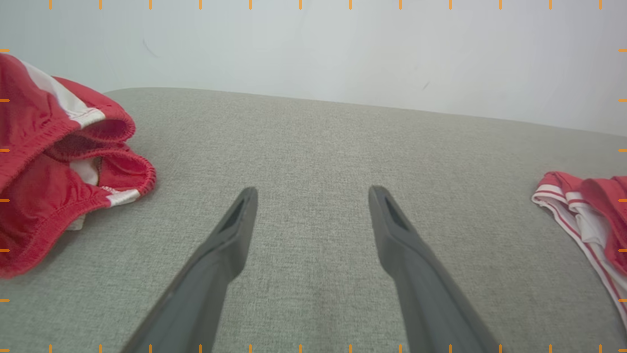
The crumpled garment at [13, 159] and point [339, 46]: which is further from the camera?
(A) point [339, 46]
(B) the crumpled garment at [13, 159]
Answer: (A) point [339, 46]
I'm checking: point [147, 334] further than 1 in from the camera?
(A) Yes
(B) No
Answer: (A) Yes
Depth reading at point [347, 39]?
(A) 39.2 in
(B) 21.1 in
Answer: (B) 21.1 in
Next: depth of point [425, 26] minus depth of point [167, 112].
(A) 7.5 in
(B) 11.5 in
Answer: (A) 7.5 in
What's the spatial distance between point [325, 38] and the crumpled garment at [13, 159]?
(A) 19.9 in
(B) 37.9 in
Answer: (A) 19.9 in
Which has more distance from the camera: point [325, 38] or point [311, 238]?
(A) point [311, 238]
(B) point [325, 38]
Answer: (B) point [325, 38]
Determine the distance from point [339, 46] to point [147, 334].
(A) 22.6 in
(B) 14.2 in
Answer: (A) 22.6 in
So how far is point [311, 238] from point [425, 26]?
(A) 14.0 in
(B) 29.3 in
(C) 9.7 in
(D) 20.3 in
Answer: (D) 20.3 in
